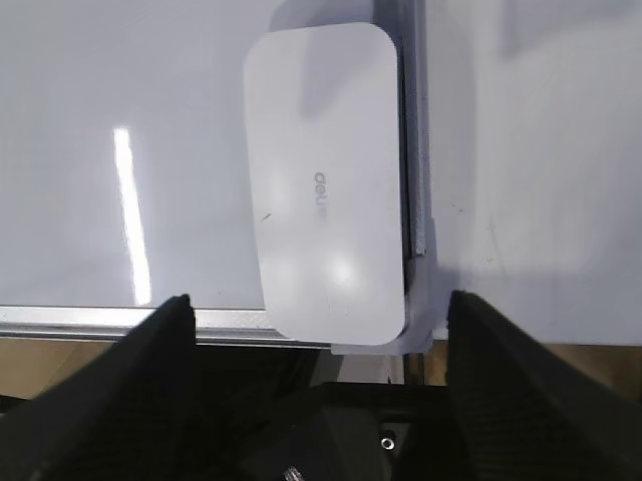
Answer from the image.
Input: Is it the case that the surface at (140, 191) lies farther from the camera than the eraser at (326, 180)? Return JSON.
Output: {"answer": true}
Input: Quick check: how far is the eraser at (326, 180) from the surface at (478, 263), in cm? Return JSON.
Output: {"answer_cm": 9.2}
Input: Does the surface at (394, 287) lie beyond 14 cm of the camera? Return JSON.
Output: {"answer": true}
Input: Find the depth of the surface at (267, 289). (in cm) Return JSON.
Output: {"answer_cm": 21.9}
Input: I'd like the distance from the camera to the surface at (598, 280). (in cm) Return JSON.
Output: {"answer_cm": 23.3}
